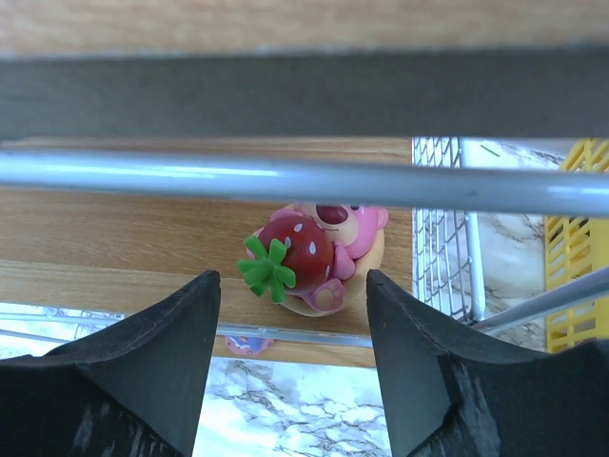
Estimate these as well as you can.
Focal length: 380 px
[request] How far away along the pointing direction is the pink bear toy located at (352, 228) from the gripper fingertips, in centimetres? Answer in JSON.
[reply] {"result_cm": 2.2}
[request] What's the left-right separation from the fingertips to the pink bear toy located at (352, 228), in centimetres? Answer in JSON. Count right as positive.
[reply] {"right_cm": 2.5}
